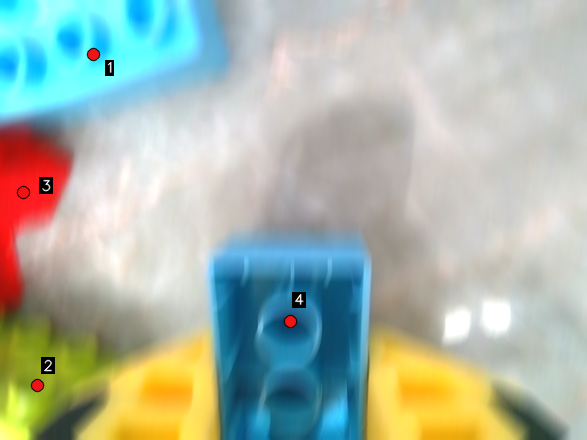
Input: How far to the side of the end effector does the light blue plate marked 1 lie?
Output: 4.3 cm to the left
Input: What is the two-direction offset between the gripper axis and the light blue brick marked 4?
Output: 0.2 cm to the left, 1.5 cm up
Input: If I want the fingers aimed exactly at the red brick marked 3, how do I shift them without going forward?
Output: 7.0 cm to the left, 3.8 cm up
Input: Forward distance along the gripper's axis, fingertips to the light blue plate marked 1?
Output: Approx. 1.3 cm
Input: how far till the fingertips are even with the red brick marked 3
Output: Approx. 1.5 cm
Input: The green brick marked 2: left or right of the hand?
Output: Left
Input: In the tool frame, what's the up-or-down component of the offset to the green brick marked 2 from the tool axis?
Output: 0.7 cm down
